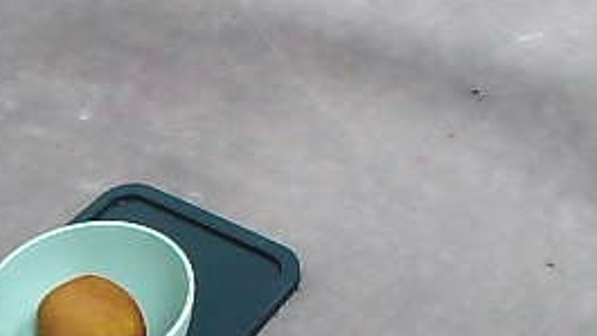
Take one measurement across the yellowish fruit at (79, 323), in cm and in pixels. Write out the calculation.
Real size ≈ 6.0 cm
Opposite edges: (37, 323), (145, 323)
Size in the image = 145 - 37 = 108 px
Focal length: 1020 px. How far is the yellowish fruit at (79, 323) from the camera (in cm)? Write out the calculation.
Depth = focal length · real size / size in the image = 1020 · 6.0 / 108 = 56.7 cm
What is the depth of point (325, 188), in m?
0.73
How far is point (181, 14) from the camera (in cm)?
92.2
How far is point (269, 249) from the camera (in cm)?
67.5
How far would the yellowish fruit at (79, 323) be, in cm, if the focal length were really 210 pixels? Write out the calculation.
Depth = focal length · real size / size in the image = 210 · 6.0 / 108 = 11.7 cm
